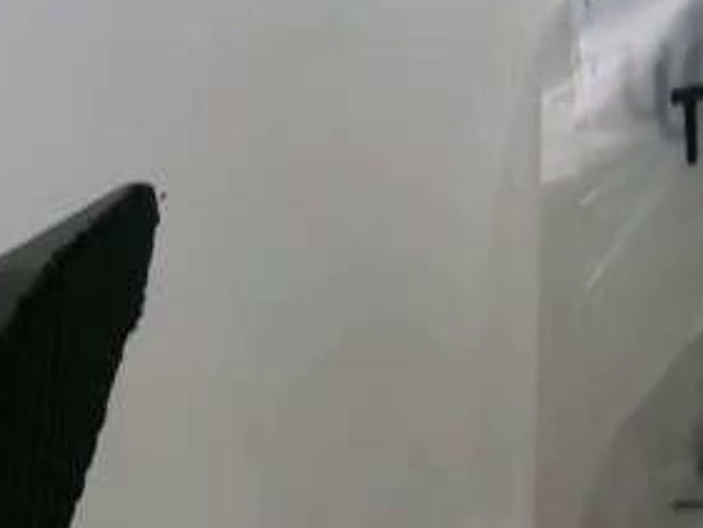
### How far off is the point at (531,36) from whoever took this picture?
415 mm

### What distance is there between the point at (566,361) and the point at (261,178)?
171 mm

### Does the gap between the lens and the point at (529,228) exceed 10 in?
yes

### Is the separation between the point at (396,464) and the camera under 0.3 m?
no

